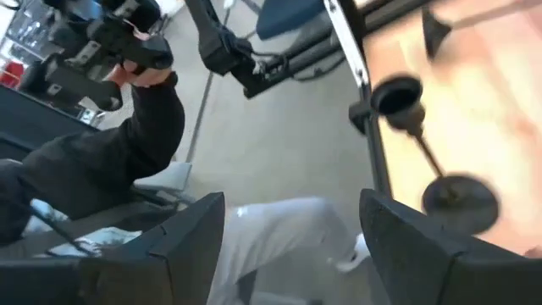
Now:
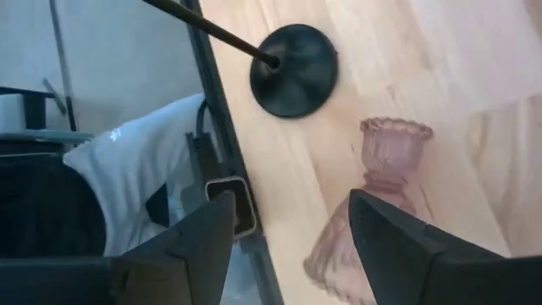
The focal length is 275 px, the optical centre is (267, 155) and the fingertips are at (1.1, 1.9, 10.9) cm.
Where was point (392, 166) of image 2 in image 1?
out of view
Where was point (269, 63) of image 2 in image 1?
[453, 195]
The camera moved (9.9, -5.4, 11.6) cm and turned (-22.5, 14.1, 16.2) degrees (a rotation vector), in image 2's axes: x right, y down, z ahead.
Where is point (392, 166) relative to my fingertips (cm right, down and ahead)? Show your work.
Match in image 1: out of view, so can't triangulate
Depth ≈ 14.7 cm
Right of the camera = (x - centre x) · depth / focal length = (392 - 267) · 14.7 / 275 = 6.7 cm
Down from the camera = (y - centre y) · depth / focal length = (166 - 155) · 14.7 / 275 = 0.6 cm
Offset = (right, down, depth) - fingertips = (6.7, 0.6, 14.7) - (1.1, 1.9, 10.9) = (5.6, -1.3, 3.8) cm
Is that point where the fingertips would close? no
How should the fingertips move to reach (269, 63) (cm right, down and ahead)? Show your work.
Match in image 1: (453, 195)
Lens distortion: small
Without the rotation = (453, 195) rotated by (22.5, -14.1, -16.2) degrees = (363, 46)
Shift in x = 363 - 269 = 94 px
Pixels from centre = 363 - 267 = 96 px
Depth = (focal length · move right - pixels from centre · move ahead) / shift = (275 · 9.9 - 96 · 11.6) / 94 = (2722.5 - 1113.6) / 94 = 1608.9 / 94 = 17.1 cm
Right of the camera = (x - centre x) · depth / focal length = (269 - 267) · 17.1 / 275 = 0.1 cm
Down from the camera = (y - centre y) · depth / focal length = (63 - 155) · 17.1 / 275 = -5.7 cm
Offset = (right, down, depth) - fingertips = (0.1, -5.7, 17.1) - (1.1, 1.9, 10.9) = (-1.0, -7.6, 6.2) cm
Is that point where the fingertips would close? no
